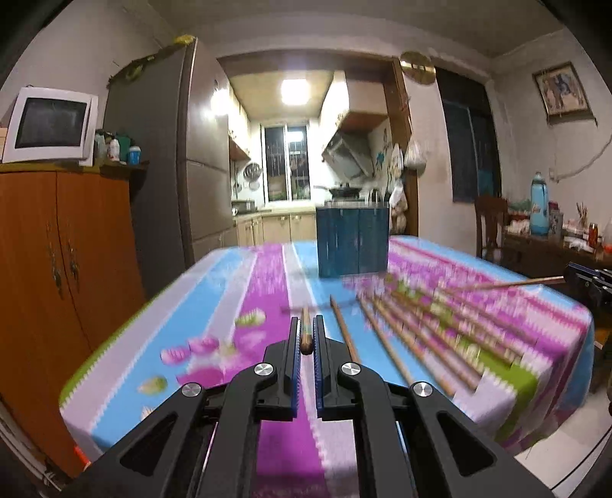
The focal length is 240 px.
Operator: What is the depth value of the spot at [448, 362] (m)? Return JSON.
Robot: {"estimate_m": 0.185}
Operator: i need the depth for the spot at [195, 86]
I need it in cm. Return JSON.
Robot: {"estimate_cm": 78.1}
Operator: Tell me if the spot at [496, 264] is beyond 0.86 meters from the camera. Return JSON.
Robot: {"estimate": true}
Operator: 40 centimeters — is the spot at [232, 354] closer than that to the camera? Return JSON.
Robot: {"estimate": true}
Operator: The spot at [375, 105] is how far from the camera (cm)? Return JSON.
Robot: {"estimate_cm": 164.6}
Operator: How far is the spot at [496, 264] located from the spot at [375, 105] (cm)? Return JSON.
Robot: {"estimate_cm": 173.9}
